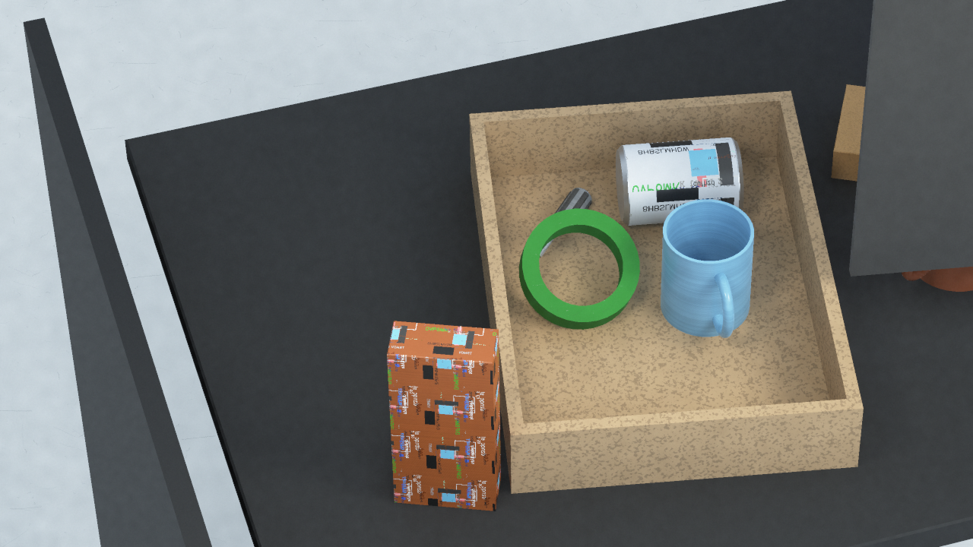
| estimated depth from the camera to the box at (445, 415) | 9 feet |
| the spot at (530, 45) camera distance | 15 feet |
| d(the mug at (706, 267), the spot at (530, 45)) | 6 feet |
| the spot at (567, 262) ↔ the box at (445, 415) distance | 1 foot |
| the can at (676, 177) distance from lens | 10 feet |
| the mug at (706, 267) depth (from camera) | 10 feet |
